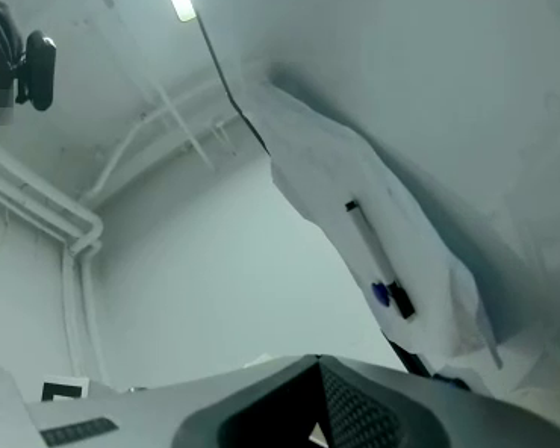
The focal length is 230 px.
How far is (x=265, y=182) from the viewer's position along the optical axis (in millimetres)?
1997

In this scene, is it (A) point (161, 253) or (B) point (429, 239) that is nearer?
(B) point (429, 239)

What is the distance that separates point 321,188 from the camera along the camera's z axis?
0.220 m

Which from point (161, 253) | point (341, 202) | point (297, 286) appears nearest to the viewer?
point (341, 202)

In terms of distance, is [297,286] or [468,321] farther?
[297,286]

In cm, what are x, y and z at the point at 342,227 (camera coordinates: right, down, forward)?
(6.4, 0.3, 22.9)

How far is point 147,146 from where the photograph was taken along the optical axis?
2.108m

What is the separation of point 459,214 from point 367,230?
3.62 inches

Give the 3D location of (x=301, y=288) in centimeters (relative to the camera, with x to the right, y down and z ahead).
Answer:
(14.2, 43.2, 148.8)

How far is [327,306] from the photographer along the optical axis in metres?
1.393

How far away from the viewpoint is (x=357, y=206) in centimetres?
16.7

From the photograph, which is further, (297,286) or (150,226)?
(150,226)

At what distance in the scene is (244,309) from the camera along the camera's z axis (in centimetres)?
150.1

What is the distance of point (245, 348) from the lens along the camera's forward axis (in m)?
1.373

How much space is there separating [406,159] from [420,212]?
0.084 feet

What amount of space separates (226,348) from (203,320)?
0.266 metres

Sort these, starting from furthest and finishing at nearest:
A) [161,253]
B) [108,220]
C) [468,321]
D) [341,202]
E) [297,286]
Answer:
[108,220] > [161,253] > [297,286] > [341,202] > [468,321]

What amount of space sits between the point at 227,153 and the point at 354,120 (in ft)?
7.639

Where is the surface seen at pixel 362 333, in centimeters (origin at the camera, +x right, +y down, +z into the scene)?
(50.3, 68.6, 126.5)

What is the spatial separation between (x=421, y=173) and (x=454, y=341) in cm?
10.7

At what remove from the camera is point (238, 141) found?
234.1 centimetres

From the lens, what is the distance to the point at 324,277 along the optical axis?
1.486 metres

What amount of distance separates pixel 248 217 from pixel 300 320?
90.0 cm
